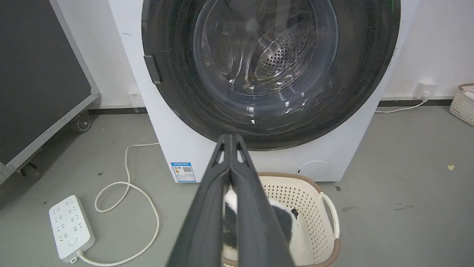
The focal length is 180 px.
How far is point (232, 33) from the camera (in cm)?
39.5
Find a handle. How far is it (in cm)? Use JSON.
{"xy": [152, 68], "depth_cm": 36.7}
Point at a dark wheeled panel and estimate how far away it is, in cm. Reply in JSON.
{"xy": [41, 85], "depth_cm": 75.0}
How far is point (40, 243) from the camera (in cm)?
55.1
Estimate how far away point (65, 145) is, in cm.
96.1
